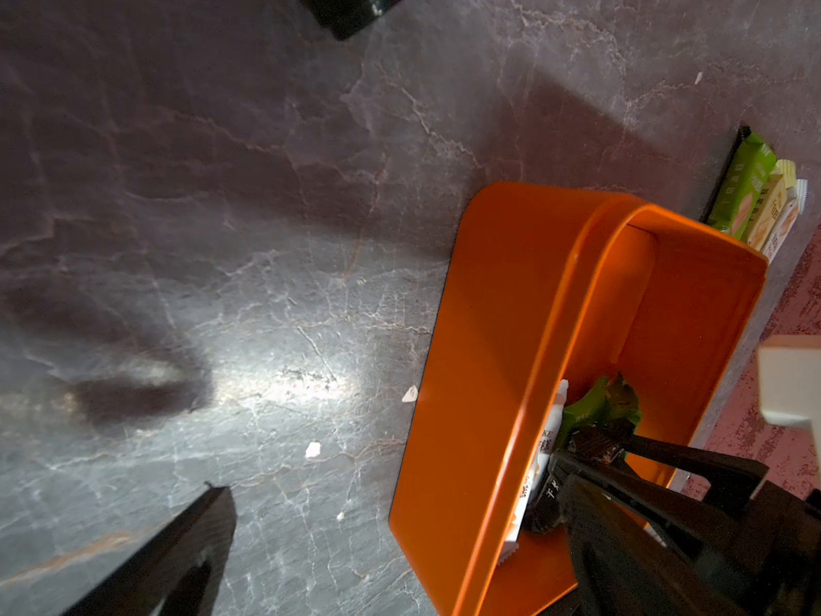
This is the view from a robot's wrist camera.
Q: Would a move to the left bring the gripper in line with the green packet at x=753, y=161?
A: Nope
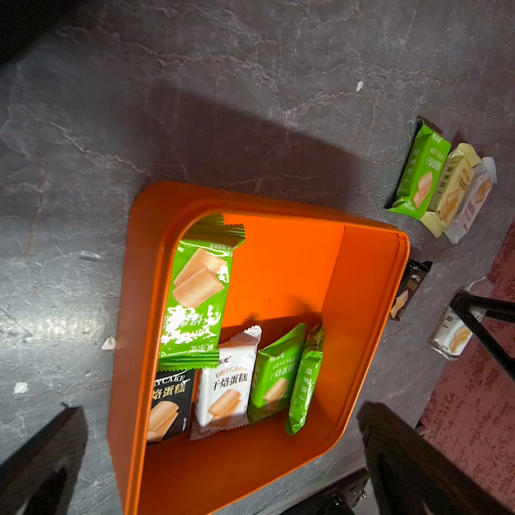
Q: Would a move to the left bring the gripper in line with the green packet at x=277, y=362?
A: Nope
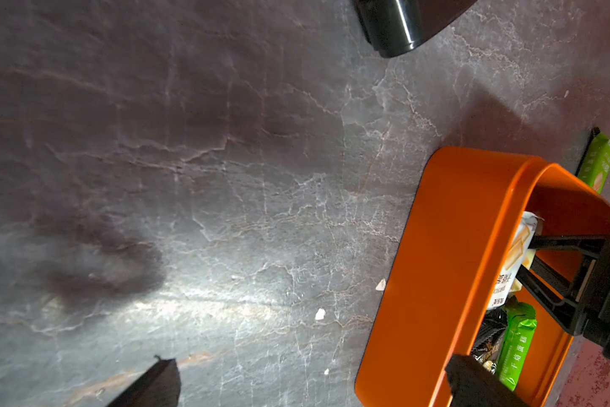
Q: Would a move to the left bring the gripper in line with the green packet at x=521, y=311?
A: Nope
